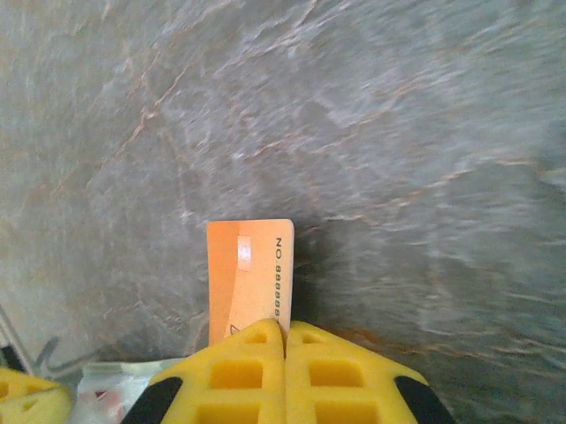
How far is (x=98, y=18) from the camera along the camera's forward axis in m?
0.180

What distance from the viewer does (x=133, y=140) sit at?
0.163 metres

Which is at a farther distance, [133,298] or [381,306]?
[133,298]

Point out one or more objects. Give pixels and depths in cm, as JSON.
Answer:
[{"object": "gold-orange credit card", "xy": [248, 275], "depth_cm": 10.4}]

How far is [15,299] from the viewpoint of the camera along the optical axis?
0.360 metres

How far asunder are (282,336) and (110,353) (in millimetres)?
163

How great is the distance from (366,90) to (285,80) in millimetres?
27

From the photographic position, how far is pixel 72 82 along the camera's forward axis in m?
0.211

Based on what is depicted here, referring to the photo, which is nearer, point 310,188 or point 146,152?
point 310,188

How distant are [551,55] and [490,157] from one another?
0.020 meters

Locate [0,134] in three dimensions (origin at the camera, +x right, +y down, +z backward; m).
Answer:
(-0.293, -0.076, -0.351)

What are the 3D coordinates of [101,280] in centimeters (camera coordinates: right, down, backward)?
(-10.9, 4.2, -20.1)

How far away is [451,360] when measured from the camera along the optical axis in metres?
0.075

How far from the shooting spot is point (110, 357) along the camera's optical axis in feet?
0.661

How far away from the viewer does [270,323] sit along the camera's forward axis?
8.7cm

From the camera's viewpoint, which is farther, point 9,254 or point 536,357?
point 9,254

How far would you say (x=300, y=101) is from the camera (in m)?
0.097

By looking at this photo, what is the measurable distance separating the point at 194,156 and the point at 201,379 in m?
0.088
